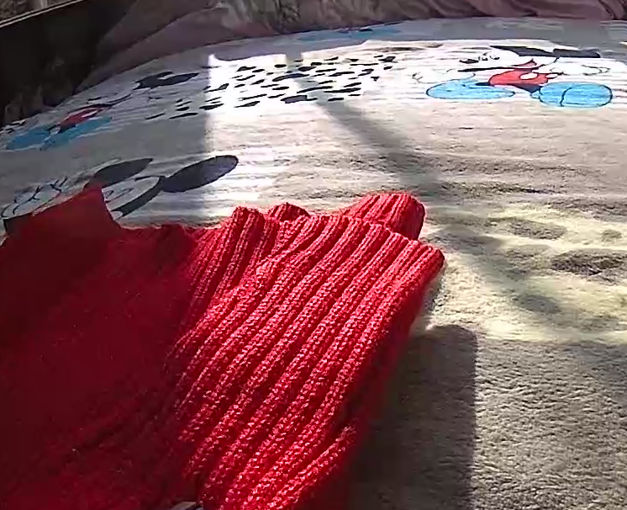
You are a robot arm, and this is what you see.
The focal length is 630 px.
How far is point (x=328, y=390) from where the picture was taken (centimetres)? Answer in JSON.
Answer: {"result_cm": 18}
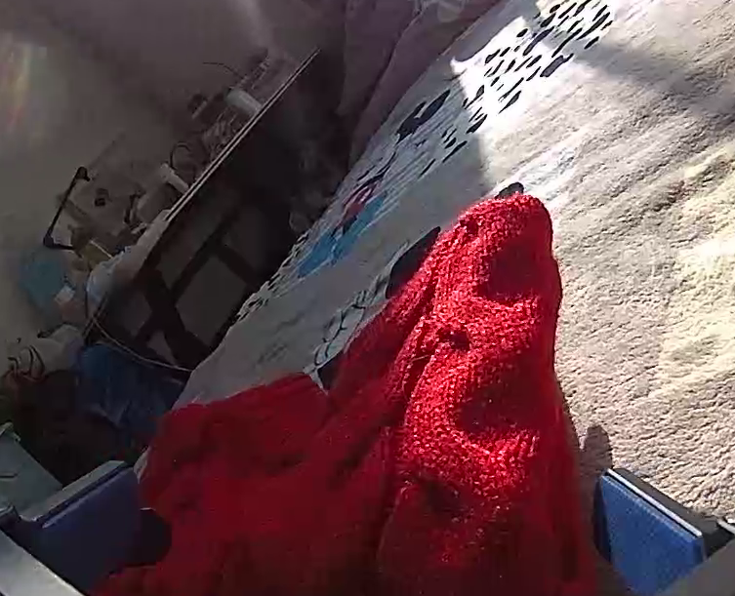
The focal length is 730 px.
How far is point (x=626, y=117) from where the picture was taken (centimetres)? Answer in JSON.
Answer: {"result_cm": 37}
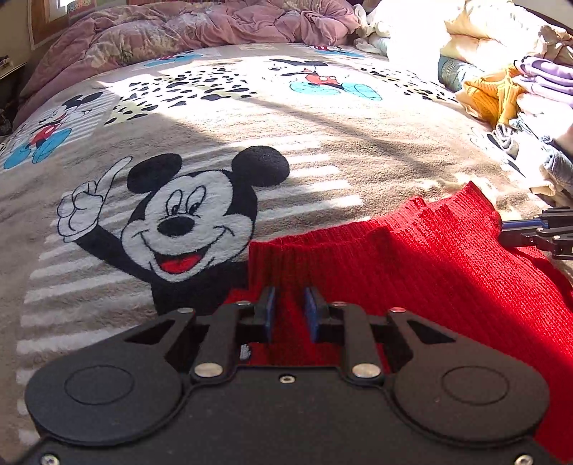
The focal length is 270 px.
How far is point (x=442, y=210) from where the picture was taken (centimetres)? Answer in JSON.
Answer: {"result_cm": 21}
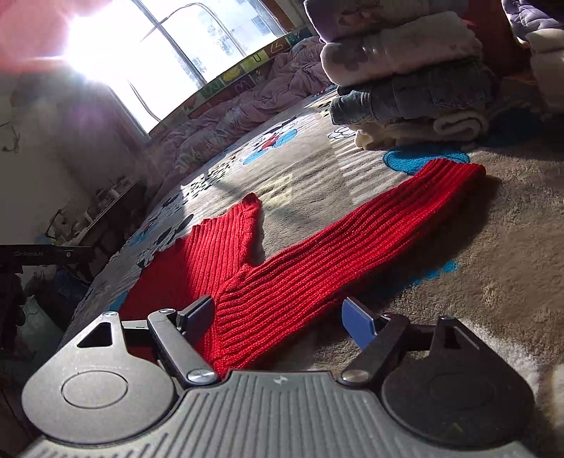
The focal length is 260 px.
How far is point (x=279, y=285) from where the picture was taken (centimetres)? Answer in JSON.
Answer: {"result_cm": 22}
